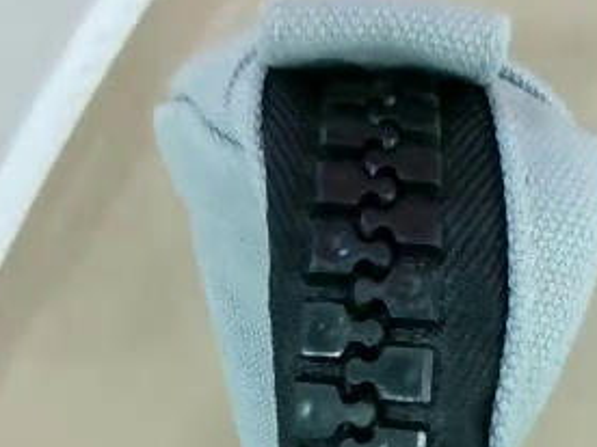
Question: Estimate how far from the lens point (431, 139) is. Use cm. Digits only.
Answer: 7.6

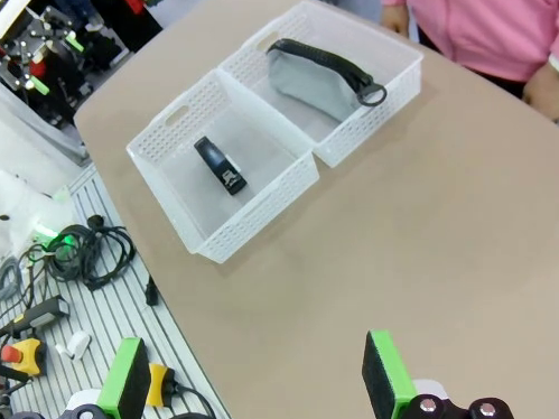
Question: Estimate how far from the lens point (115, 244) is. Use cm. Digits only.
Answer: 88.3

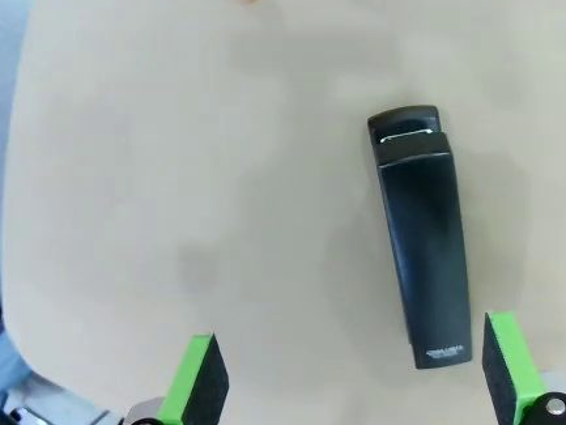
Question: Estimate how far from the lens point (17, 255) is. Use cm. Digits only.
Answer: 27.7

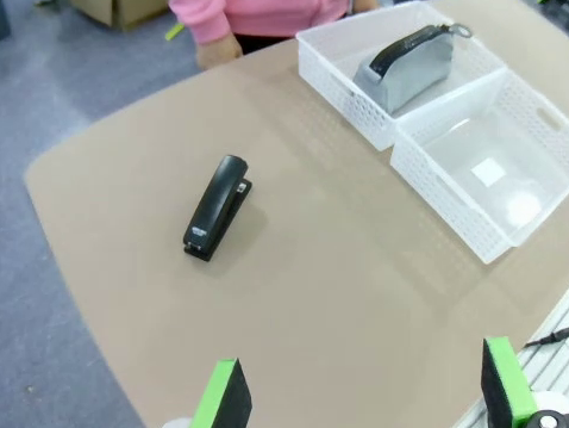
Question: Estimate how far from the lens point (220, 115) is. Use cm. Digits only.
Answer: 60.7

